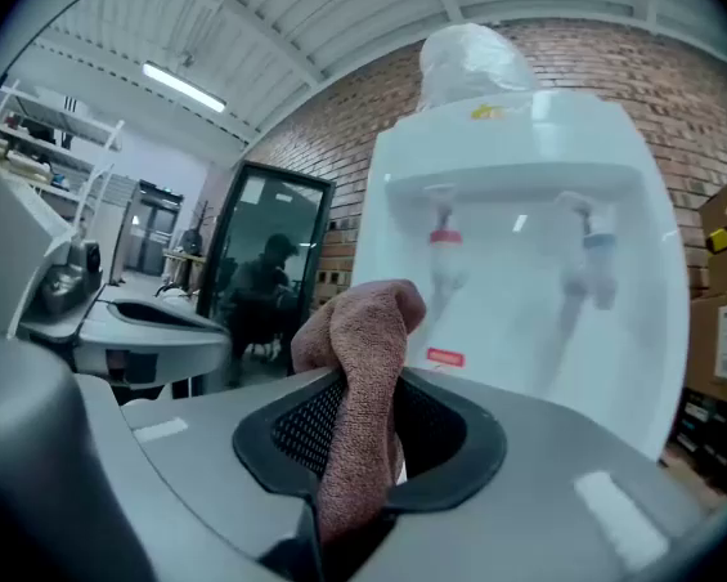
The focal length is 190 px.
[request] I need to know: is the point at [385, 187] nearer the camera than the point at [332, 251] is? (yes/no)
[reply] Yes
[request] When you look at this picture and think about how far things are from the camera, which would you say is nearer, the point at [223, 164] or the point at [516, 133]?
[reply] The point at [516, 133]
[request] Say how far the point at [516, 133] is from the point at [385, 187].
[reply] 13.7 cm
[request] quick check: the point at [402, 272] or the point at [384, 377] closer to cam?
[reply] The point at [384, 377]
[request] What depth would a depth sensor at the camera report for the point at [471, 282]?
[reply] 15.7 cm
[request] Distance from the point at [384, 377] to the point at [402, 272]?
[reply] 12.0 cm
